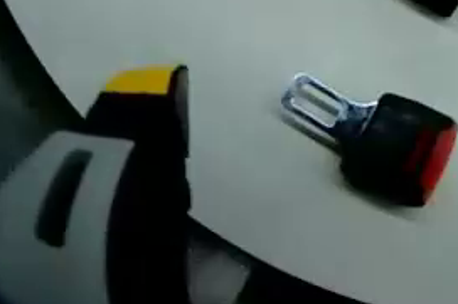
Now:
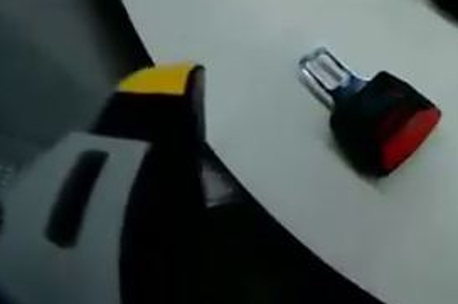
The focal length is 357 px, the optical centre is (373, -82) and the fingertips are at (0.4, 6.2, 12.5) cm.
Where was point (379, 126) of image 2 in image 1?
[408, 160]
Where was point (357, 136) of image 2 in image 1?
[379, 174]
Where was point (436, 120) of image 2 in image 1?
[455, 134]
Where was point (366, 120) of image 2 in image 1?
[387, 155]
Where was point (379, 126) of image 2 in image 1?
[408, 160]
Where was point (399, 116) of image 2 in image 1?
[425, 144]
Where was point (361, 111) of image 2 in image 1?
[377, 146]
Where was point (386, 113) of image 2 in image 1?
[410, 144]
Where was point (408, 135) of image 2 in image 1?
[435, 160]
